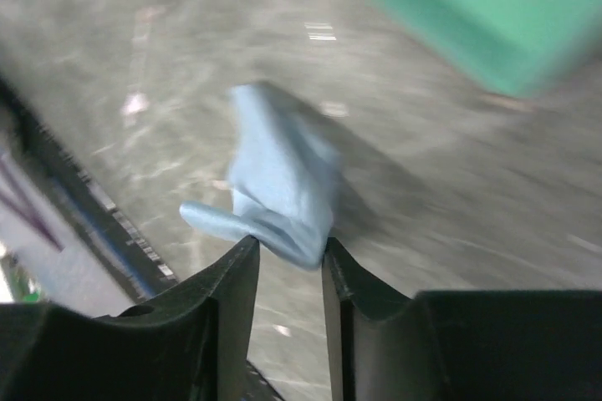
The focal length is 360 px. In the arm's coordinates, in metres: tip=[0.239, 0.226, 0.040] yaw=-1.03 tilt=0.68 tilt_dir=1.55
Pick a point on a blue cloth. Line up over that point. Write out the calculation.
Blue cloth: pixel (283, 170)
Going straight down, the gripper lands at: (290, 244)
Offset right in the image ≈ -0.012 m
Offset up in the image ≈ 0.025 m
Image right, in the arm's axes = (cos(yaw), sin(yaw)) = (cos(-1.03), sin(-1.03)) = (0.515, -0.857)
Image up, in the arm's axes = (-sin(yaw), cos(yaw)) = (0.857, 0.515)
Move = offset right · image right + offset up · image up = -0.012 · (0.515, -0.857) + 0.025 · (0.857, 0.515) = (0.015, 0.023) m
New position = tip + move = (0.239, 0.226) + (0.015, 0.023) = (0.254, 0.249) m
Distance to move = √(0.015² + 0.023²) = 0.027 m
Lined up already (within 0.02 m)? 0.027 ≥ 0.02, so no
